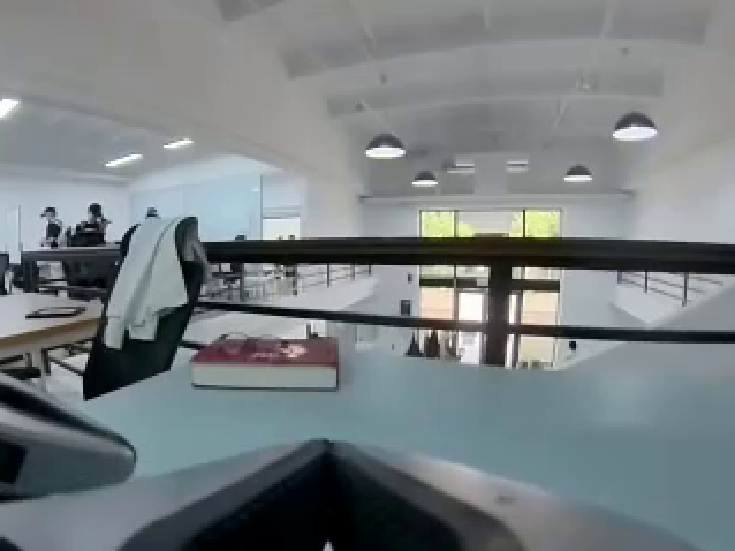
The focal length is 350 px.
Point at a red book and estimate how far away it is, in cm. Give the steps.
Location: (233, 363)
Edges: (192, 360), (337, 364)
Apparent size = √((337 - 192)² + (364 - 360)²) = 145 px
Physical size ≈ 27.3 cm
Distance = focal length · physical size / apparent size = 350 · 27.3 / 145 = 65.9 cm
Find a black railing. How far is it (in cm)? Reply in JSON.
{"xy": [505, 261], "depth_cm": 82.9}
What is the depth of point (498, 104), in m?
5.048
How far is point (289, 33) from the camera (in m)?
3.831
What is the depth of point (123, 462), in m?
0.149
